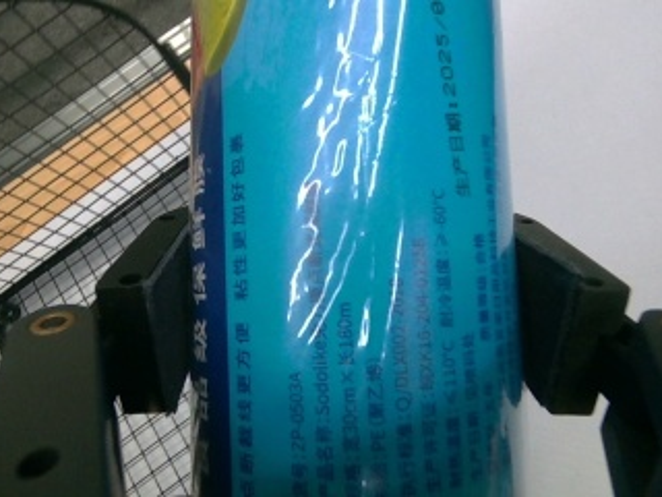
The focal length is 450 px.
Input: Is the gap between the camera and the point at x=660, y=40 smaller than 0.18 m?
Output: Nope.
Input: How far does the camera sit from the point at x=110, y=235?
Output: 0.296 m.
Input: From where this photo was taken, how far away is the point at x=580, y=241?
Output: 0.271 m.
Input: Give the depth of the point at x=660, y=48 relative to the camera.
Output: 0.295 m.
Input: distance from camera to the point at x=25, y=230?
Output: 0.289 m.
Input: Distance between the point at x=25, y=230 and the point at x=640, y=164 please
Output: 0.393 m.
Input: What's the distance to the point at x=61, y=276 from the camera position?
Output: 0.294 m.
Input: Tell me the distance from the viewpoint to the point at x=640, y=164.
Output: 0.278 m.
